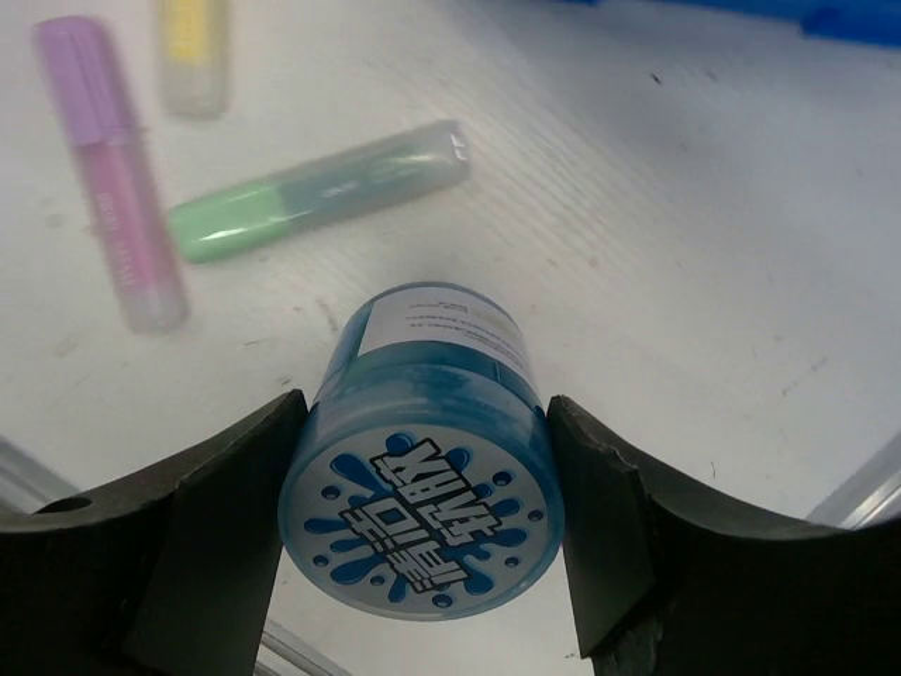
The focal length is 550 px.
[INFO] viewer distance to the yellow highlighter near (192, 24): 19.7 centimetres
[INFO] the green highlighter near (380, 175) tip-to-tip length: 12.1 centimetres
